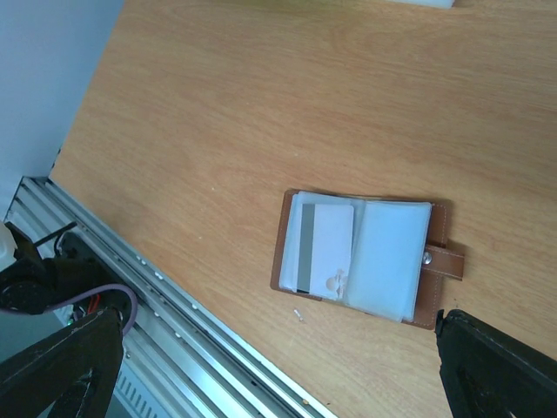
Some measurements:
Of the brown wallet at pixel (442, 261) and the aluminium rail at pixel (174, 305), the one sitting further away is the aluminium rail.
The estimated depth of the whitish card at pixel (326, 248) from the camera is 32.1 centimeters.
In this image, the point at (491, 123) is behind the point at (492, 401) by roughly 20.4 centimeters.
